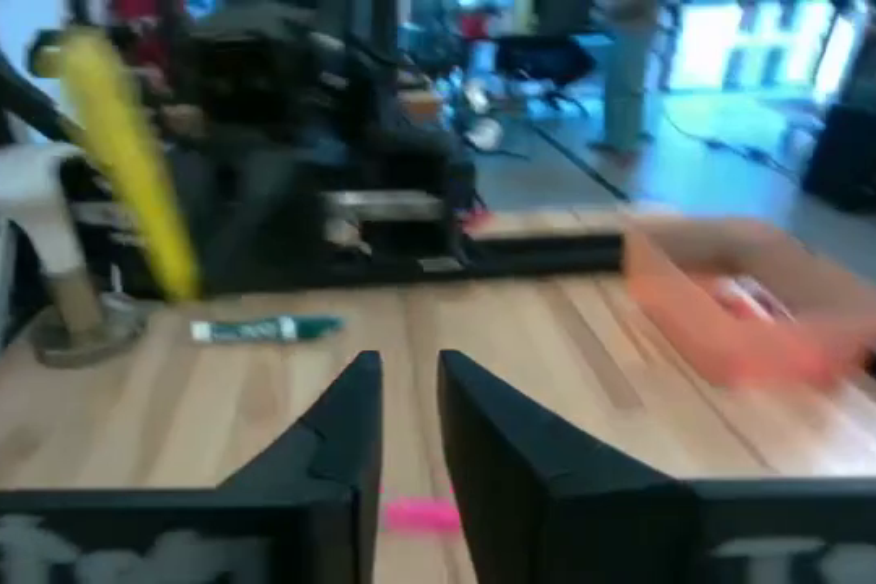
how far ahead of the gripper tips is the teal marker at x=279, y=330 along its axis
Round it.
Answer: 0.33 m.
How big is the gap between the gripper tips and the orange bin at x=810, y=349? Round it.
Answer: 0.41 m.
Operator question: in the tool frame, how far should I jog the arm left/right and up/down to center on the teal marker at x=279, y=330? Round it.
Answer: Left 0.09 m; down 0.15 m.
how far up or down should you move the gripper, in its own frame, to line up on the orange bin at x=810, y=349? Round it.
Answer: Down 0.12 m.
